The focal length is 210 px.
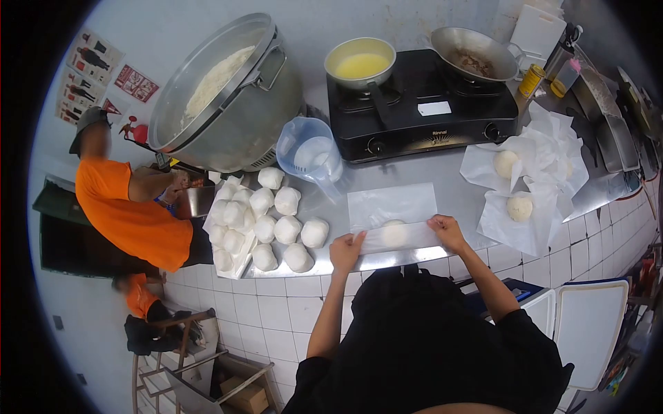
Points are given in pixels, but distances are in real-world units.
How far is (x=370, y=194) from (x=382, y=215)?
0.069 m

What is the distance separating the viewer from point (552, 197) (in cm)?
41.2

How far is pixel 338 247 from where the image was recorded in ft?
1.726

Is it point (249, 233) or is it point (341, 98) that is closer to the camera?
point (341, 98)

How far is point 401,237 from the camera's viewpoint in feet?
1.722

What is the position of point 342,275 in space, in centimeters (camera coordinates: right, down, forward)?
(-2.4, 16.2, 47.5)

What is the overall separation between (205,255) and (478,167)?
1.216 m

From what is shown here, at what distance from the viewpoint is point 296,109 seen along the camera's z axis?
0.557 meters

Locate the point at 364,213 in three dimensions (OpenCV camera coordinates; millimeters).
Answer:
(34, 23, 596)

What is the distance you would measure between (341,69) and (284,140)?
28.6cm

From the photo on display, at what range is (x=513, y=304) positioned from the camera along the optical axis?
304 mm

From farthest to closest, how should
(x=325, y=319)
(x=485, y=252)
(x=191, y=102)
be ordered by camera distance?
(x=485, y=252)
(x=191, y=102)
(x=325, y=319)

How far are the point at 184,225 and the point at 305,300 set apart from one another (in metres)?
1.001

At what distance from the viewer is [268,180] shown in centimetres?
63.3

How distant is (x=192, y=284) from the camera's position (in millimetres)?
1731

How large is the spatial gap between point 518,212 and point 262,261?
780mm

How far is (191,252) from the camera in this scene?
822 mm

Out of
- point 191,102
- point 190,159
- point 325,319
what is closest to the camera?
point 325,319

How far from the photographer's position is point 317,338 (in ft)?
1.253

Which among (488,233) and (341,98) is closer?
(488,233)

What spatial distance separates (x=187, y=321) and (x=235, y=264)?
5.002ft

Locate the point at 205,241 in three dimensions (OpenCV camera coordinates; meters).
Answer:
(-0.728, 0.176, 0.854)
